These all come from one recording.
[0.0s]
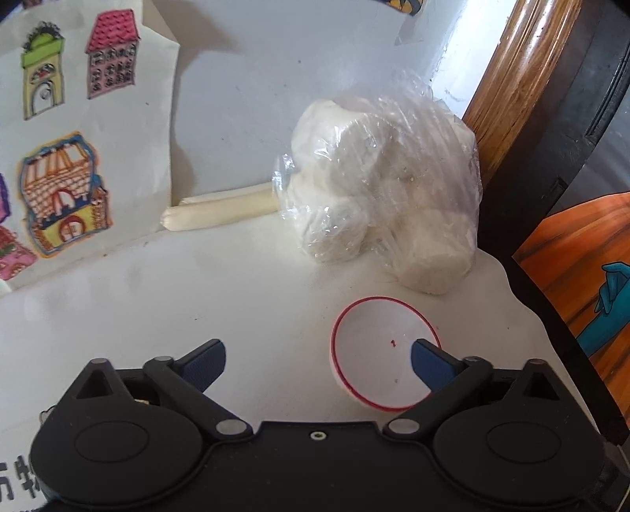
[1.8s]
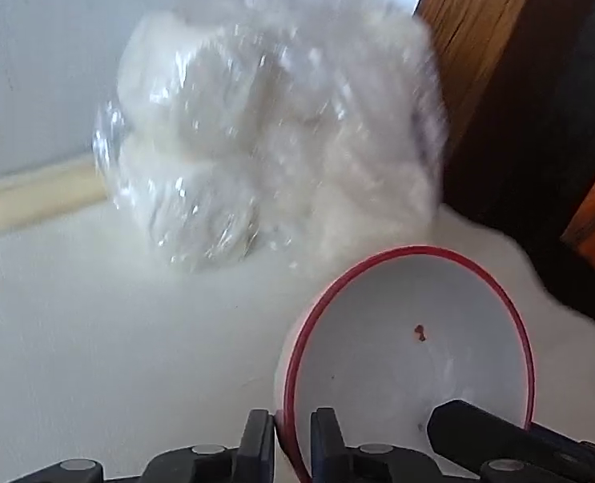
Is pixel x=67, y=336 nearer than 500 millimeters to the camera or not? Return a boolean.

True

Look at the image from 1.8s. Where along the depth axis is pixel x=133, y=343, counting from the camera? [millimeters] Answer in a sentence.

Pixel x=133, y=343 is at a depth of 296 millimeters.

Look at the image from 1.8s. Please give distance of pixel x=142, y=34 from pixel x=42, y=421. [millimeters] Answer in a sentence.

The actual distance between pixel x=142, y=34 and pixel x=42, y=421 is close to 192 millimeters.

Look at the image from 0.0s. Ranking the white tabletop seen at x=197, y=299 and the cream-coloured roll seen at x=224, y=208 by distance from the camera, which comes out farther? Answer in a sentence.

Seen from the camera, of the white tabletop seen at x=197, y=299 and the cream-coloured roll seen at x=224, y=208 the further one is the cream-coloured roll.

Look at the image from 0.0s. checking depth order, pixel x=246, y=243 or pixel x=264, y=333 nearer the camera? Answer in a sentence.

Between pixel x=246, y=243 and pixel x=264, y=333, the one closer to the camera is pixel x=264, y=333.

